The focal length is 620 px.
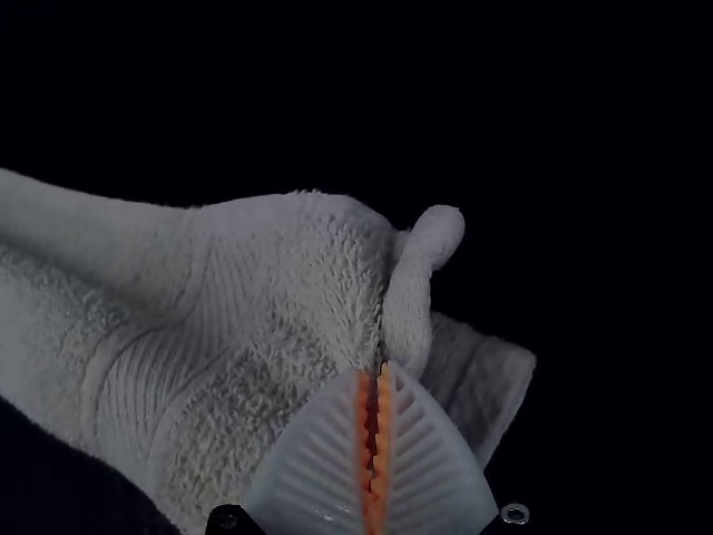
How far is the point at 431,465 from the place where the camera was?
0.323 ft

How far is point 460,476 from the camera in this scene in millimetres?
97

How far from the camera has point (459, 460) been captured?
0.099m

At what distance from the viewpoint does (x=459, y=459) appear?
0.326 feet

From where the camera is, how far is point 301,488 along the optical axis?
9.6 centimetres

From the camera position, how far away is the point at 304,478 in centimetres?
9.8

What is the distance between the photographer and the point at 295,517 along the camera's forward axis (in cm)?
9.1

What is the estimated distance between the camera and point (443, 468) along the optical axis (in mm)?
98

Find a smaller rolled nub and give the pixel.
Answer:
(429, 241)

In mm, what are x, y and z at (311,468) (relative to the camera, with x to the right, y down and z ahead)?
(-9, 32, 100)
